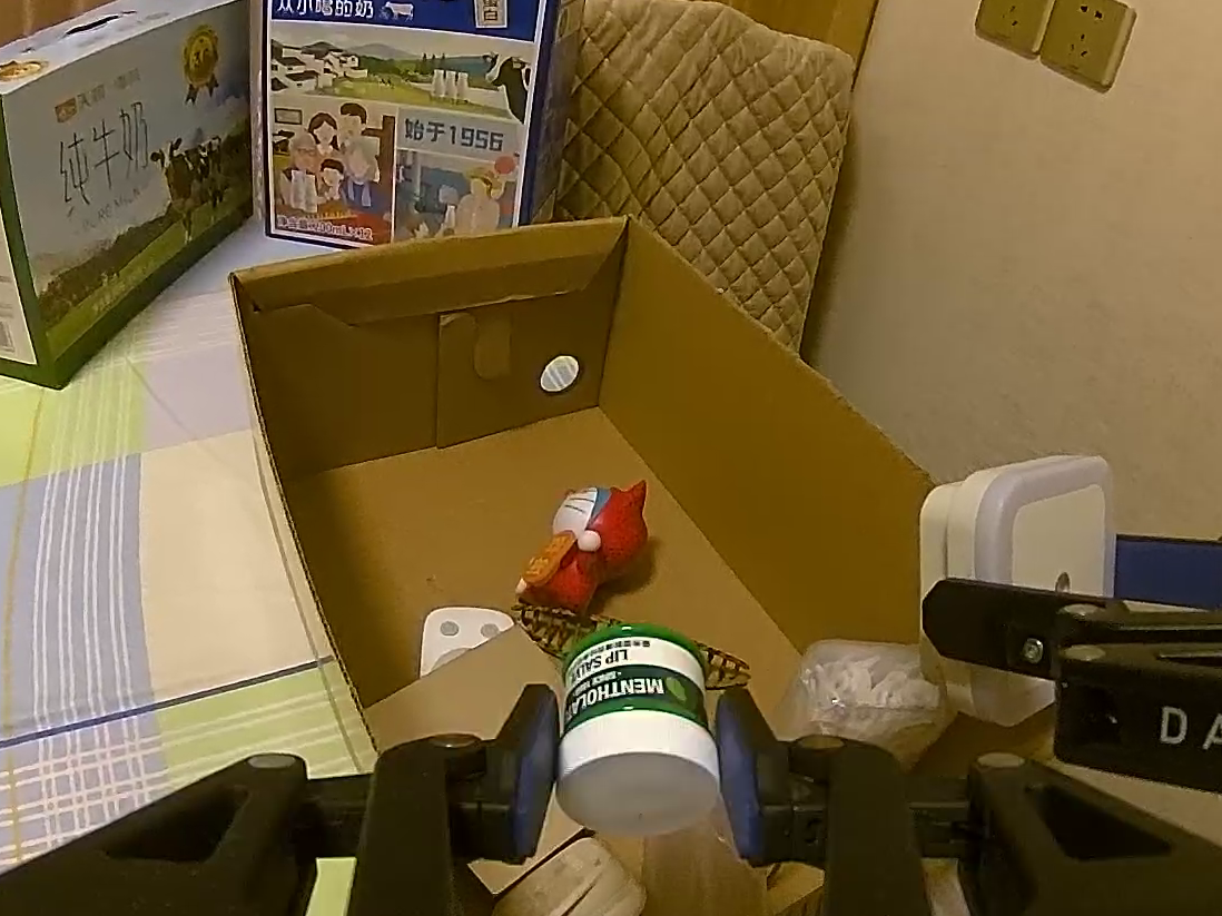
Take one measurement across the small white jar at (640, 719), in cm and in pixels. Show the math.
Actual span ≈ 4.1 cm
Endpoints: (637, 837), (644, 623)
Span in the image = √((644 − 637)² + (837 − 623)²) = 214 px
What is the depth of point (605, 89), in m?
0.654
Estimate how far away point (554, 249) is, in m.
0.405
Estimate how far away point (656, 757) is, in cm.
13.3
